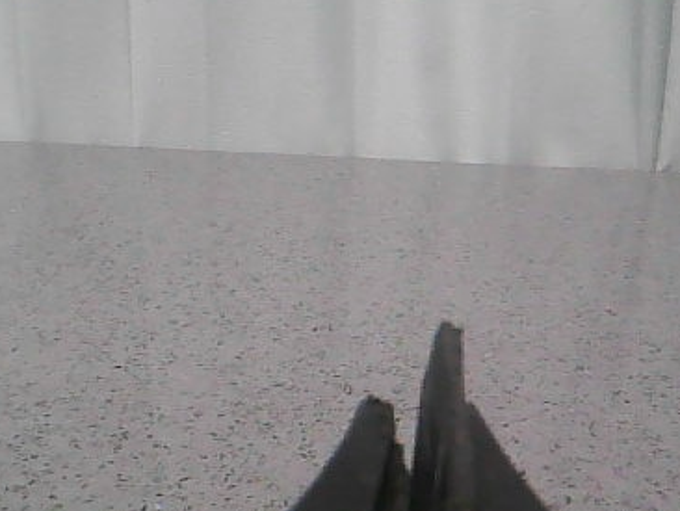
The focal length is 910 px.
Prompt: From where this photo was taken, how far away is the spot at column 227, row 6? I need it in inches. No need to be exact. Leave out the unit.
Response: 29

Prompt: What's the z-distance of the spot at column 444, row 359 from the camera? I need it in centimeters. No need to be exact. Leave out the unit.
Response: 13

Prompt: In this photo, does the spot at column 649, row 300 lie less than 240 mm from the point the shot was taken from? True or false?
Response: False

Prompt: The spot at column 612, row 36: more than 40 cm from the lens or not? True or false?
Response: True

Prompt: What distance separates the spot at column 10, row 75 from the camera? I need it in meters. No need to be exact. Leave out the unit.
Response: 0.78

